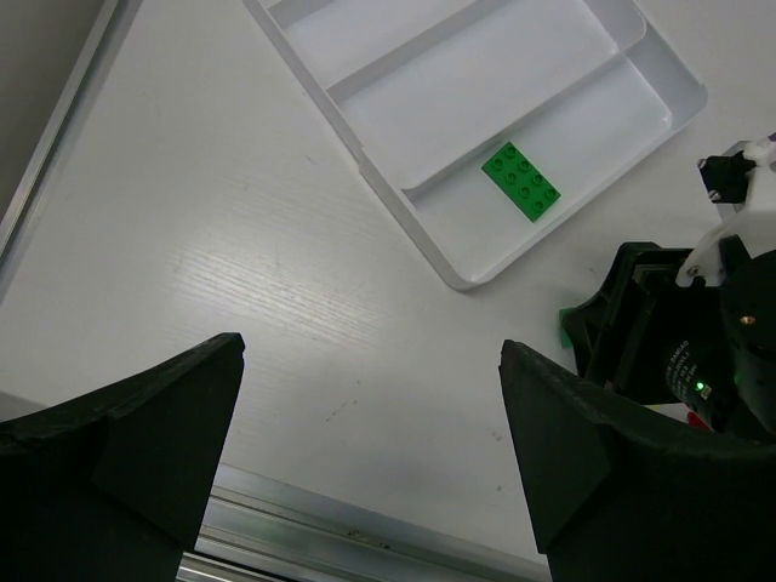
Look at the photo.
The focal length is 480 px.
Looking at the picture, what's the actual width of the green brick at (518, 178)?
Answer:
34 millimeters
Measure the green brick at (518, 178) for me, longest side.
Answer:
62 millimeters
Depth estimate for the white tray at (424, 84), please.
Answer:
401 millimeters
